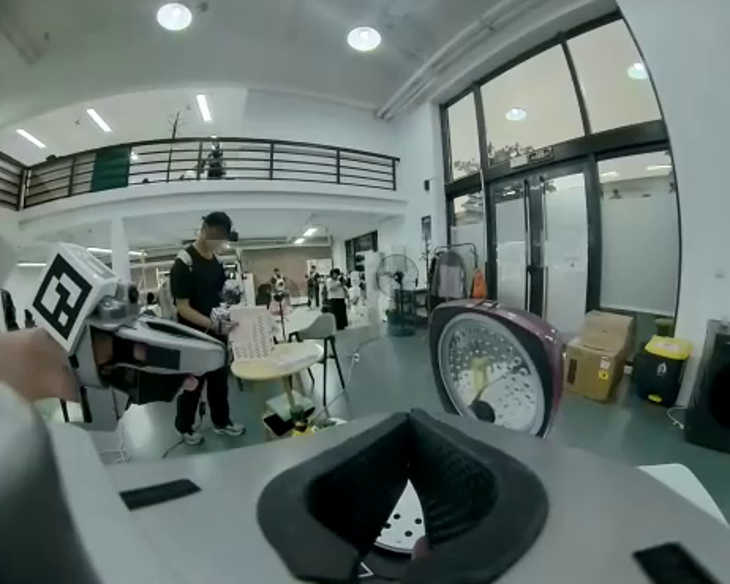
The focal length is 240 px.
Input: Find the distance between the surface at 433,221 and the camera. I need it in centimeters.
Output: Measured from the camera, the surface at 433,221 is 408.9 centimeters away.
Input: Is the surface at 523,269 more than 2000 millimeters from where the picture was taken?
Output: yes
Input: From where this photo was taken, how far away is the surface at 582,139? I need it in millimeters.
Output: The distance between the lens and the surface at 582,139 is 1757 millimeters.
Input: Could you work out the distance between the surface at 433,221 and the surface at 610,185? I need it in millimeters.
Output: From the surface at 433,221 to the surface at 610,185 it is 2829 millimeters.
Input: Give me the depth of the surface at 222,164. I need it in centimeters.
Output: The surface at 222,164 appears at a camera distance of 355.0 centimeters.
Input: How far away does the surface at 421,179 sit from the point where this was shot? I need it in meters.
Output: Along the camera's viewing axis, the surface at 421,179 is 4.279 meters out.
